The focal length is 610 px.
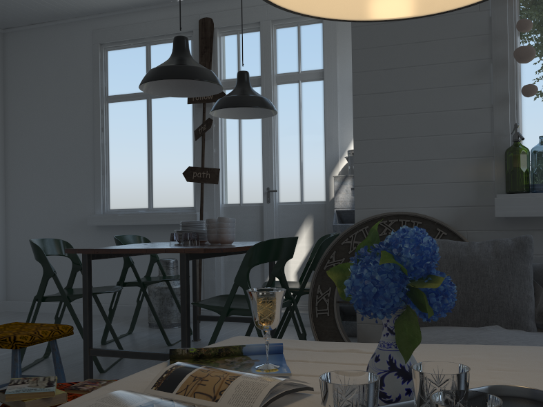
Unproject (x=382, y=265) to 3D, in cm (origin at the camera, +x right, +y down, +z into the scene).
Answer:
(21, 12, 115)

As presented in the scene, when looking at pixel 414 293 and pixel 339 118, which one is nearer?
pixel 414 293

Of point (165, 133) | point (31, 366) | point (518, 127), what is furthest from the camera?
point (165, 133)

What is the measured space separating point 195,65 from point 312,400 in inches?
145

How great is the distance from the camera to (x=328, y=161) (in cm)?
646

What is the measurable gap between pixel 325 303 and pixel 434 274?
2.75 m

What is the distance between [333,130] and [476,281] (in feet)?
11.8

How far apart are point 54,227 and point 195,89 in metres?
3.64

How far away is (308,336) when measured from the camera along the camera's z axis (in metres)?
5.74

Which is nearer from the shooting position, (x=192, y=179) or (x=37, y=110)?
(x=192, y=179)

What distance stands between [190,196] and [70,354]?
2507 mm

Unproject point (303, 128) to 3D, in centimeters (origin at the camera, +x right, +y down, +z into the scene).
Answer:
(35, -81, 666)

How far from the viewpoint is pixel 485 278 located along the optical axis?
3040 mm

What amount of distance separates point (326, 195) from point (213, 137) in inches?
58.3

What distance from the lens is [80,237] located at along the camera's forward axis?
25.0 ft

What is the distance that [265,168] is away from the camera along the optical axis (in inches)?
265

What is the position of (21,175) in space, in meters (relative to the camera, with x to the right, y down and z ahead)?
(-3.23, -0.36, 7.99)

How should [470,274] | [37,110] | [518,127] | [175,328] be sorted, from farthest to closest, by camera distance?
[37,110], [175,328], [518,127], [470,274]

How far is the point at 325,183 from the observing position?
21.5 feet

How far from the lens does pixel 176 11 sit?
720 centimetres

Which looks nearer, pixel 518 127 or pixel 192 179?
pixel 518 127

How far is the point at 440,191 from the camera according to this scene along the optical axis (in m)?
3.77

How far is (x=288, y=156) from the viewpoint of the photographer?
264 inches
